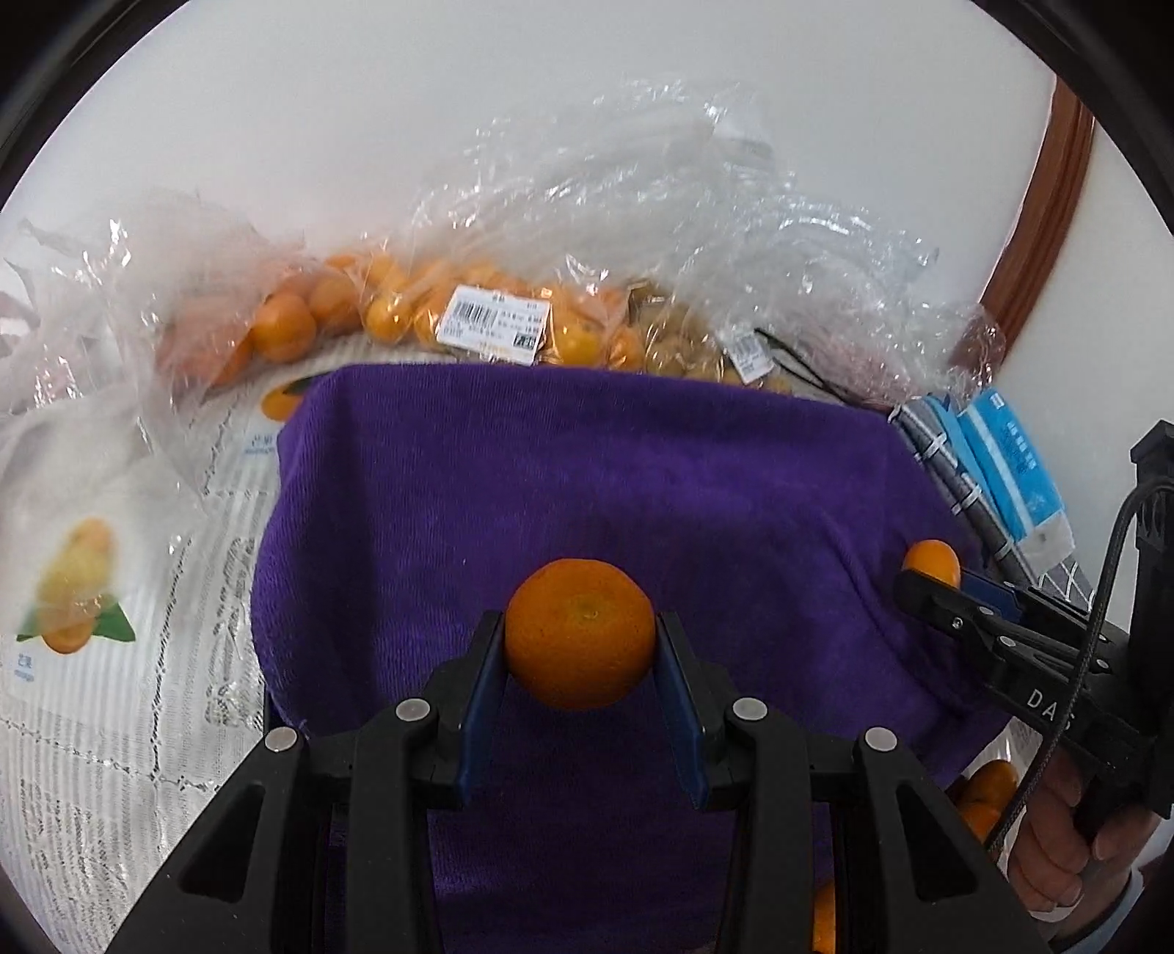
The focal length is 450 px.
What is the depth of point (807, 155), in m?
0.255
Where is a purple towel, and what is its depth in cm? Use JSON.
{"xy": [588, 478], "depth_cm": 19.5}
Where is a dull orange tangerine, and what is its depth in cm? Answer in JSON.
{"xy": [580, 633], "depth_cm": 10.0}
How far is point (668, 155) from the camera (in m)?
0.242
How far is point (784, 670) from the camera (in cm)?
15.5
